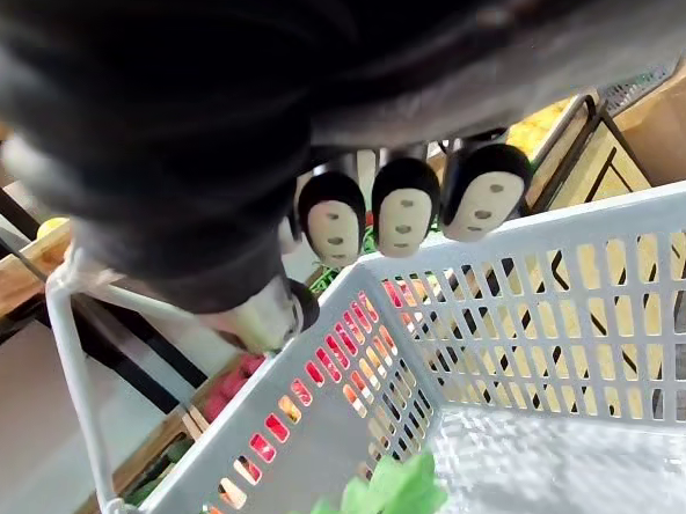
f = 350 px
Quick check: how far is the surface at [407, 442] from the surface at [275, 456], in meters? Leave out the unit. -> 0.131
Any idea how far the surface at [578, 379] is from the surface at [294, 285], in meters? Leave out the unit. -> 0.252
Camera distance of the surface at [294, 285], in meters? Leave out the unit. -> 0.111
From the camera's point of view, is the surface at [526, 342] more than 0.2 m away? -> yes
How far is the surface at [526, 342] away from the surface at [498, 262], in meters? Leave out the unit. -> 0.074
